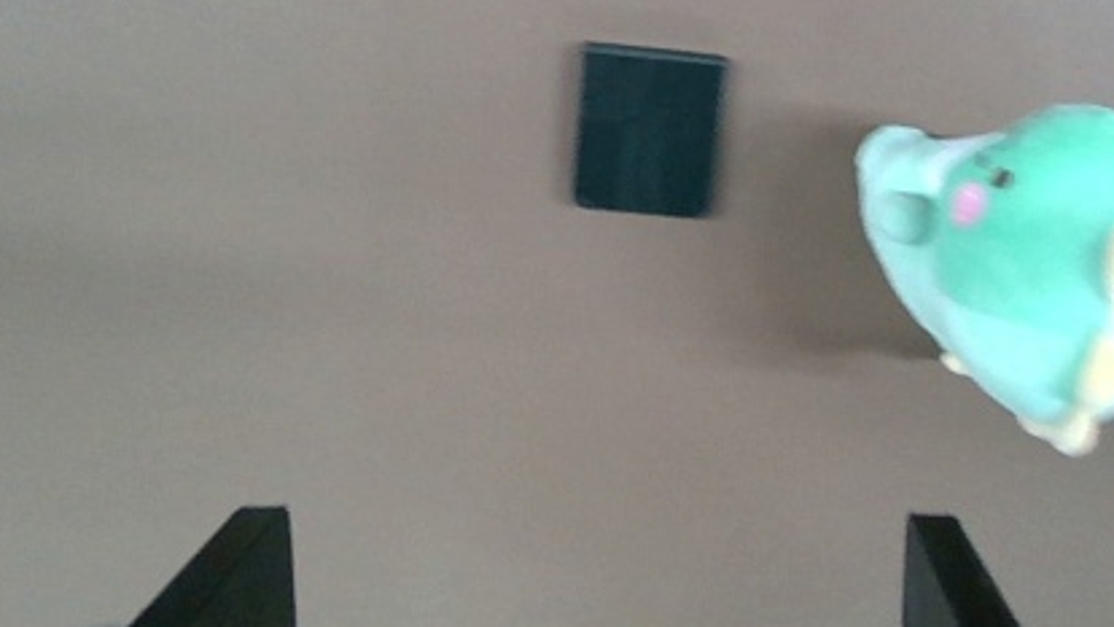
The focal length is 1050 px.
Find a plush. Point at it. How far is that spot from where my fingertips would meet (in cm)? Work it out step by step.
Where the fingertips would meet: pixel (608, 539), depth ≈ 16.4 cm
Plush: pixel (1061, 251), depth ≈ 37.2 cm
Forward = object depth − fingertip depth = 37.2 − 16.4 = 20.8 cm
Right of the fingertips ≈ 14.9 cm
Down from the fingertips ≈ -2.7 cm
Distance = √(forward² + right² + down²) = √(20.8² + 14.9² + (-2.7)²) = 25.7 cm
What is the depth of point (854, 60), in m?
0.536
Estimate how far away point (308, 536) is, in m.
0.582
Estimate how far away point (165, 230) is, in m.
0.545
